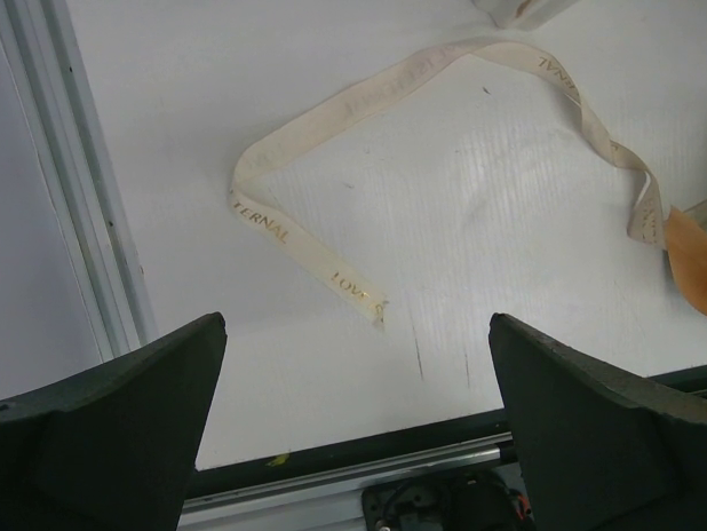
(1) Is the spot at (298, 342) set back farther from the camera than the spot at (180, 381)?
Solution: Yes
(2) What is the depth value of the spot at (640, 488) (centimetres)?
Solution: 7 centimeters
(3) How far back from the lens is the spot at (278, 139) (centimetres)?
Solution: 35 centimeters
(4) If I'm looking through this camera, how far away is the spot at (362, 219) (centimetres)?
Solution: 37 centimeters
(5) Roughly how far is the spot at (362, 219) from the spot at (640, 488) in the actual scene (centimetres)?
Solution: 31 centimeters
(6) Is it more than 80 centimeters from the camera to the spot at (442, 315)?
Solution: No
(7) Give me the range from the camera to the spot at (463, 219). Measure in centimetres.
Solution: 37 centimeters
